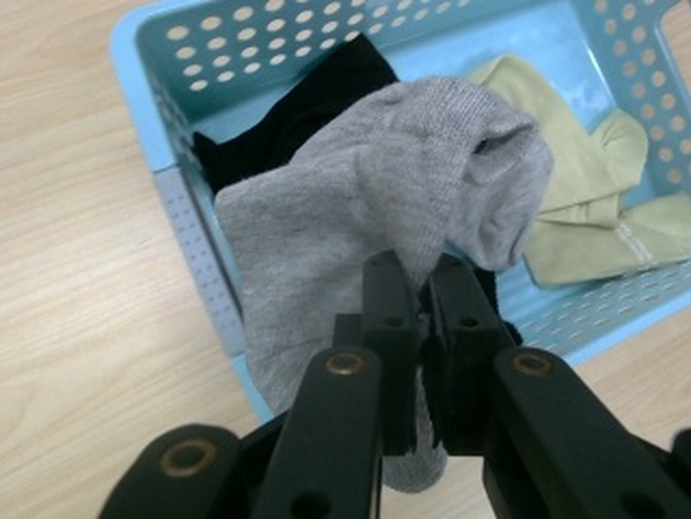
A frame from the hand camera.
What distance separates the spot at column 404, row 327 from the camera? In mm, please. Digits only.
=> 78
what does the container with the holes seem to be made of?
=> it looks like it's made of plastic.
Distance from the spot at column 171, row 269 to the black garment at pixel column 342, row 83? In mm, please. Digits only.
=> 142
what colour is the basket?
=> the basket is light blue.
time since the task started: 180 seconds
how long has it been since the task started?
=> 180 seconds
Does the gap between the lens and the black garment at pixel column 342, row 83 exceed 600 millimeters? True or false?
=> False
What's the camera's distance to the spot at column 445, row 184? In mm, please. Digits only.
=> 99
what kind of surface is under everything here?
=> it's a light surface with a wood-grain look.
